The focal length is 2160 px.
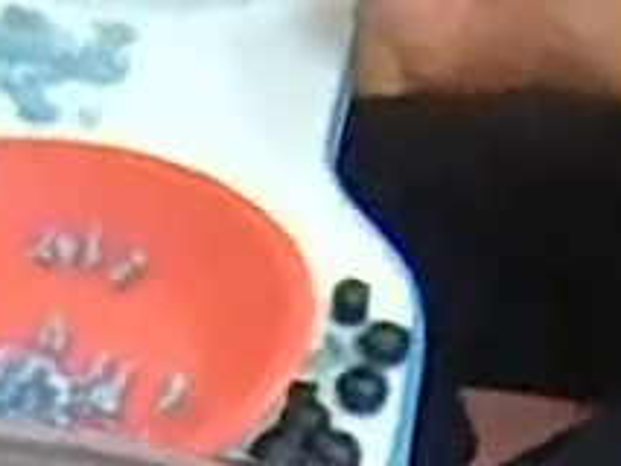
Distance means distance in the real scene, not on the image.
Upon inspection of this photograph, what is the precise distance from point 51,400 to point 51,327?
4.6 cm

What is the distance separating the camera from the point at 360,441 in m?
0.644

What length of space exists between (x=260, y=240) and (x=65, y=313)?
69 millimetres

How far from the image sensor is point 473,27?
79.0 centimetres

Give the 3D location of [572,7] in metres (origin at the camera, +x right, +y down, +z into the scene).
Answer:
(0.093, -0.080, 0.760)

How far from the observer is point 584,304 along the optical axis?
1031 millimetres

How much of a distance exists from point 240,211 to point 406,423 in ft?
0.310

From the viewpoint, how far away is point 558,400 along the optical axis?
3.552 feet

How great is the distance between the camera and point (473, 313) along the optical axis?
106.0 centimetres

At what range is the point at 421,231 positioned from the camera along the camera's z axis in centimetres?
103.4

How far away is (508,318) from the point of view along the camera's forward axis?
1053 mm

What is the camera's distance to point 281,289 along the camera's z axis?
69.8 centimetres

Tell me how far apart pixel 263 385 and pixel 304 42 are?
224mm

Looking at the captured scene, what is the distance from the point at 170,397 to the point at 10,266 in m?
0.091

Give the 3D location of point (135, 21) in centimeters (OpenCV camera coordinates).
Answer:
(-7.2, -8.7, 89.5)

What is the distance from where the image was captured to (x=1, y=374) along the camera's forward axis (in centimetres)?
65.1

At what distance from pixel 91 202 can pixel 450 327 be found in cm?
38.5

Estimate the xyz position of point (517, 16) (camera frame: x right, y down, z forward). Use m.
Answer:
(0.074, -0.078, 0.771)
